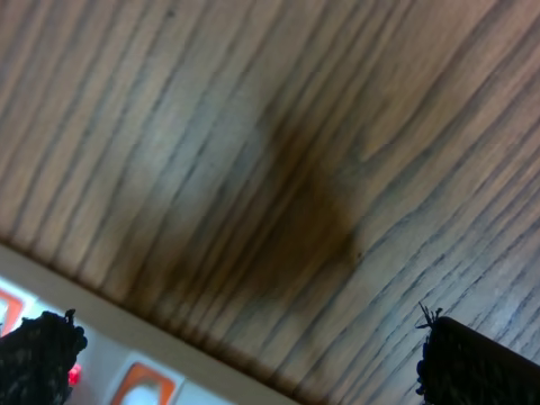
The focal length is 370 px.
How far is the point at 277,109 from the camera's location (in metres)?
0.119

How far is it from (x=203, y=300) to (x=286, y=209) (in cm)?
4.5

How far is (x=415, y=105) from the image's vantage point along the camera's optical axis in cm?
11.8

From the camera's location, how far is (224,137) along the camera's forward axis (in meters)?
0.121

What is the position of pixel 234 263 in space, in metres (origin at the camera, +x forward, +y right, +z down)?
(0.128, -0.013, 0.022)

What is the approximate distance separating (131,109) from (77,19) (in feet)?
0.109

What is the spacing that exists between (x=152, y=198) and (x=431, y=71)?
100 mm

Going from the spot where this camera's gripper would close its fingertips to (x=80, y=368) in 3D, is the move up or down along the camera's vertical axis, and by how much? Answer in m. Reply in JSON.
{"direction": "down", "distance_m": 0.018}

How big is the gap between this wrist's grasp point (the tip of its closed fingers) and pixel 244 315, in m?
0.038

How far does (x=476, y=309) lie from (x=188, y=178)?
0.110 meters

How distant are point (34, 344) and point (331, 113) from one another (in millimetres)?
102

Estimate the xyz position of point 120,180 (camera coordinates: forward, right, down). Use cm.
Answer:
(12.4, -5.2, -0.8)

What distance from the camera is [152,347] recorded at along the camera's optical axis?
0.121 m

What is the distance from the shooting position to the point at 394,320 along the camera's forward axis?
131 mm

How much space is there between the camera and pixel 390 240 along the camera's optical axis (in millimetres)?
126

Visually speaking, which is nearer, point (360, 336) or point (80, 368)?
point (80, 368)

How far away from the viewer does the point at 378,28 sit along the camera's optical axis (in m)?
0.114

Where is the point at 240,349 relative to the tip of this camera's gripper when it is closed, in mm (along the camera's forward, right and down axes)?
(39, -6, 20)

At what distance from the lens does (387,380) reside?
0.444ft

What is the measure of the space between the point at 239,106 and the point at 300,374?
0.099 m

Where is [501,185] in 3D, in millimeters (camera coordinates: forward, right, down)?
(122, 75, -6)

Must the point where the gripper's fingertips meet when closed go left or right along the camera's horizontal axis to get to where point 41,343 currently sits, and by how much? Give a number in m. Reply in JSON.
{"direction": "left", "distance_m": 0.045}

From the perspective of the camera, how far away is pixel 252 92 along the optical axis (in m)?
0.118
